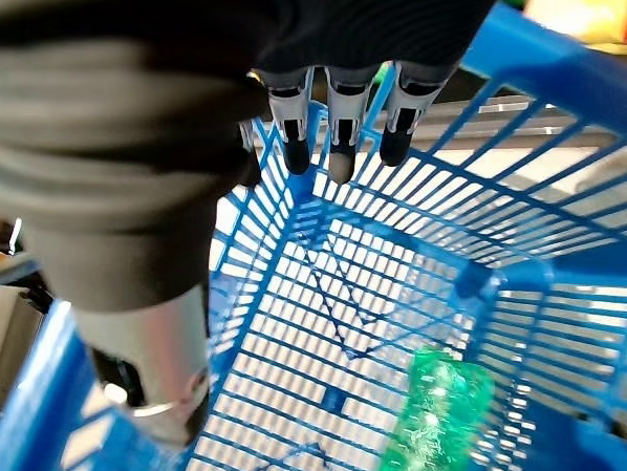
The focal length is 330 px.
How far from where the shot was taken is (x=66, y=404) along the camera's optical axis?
114 mm

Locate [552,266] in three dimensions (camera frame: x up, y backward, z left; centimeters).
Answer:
(-2.6, -28.1, -19.3)

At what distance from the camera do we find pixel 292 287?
330 mm

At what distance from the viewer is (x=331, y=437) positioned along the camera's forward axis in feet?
0.99

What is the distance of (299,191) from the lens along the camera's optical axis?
0.32 meters

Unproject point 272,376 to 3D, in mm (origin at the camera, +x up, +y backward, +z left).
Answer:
(-137, -315, 40)

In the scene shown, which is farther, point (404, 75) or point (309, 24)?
point (404, 75)

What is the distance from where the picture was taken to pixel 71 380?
0.11 m

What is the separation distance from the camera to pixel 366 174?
0.889ft

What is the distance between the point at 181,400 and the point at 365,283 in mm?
260

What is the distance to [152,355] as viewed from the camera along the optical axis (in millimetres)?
79

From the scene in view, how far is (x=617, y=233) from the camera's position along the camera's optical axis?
0.22 meters

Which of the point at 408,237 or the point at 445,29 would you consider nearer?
the point at 445,29

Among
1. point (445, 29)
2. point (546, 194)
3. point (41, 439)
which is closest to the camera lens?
point (445, 29)

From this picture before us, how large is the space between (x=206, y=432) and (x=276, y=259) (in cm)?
17.3

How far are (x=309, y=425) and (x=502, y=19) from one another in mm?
321

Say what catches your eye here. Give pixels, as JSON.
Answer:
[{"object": "green snack pack", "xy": [434, 413]}]

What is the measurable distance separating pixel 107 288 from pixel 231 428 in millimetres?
290
